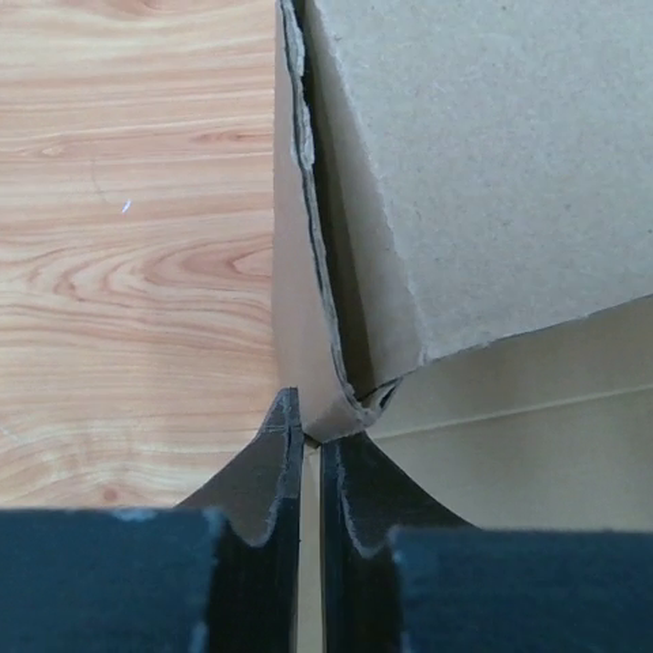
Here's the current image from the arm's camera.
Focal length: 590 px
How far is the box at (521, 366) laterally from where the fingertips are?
right: 8.9 cm
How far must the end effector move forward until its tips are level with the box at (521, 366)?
about 6.8 cm
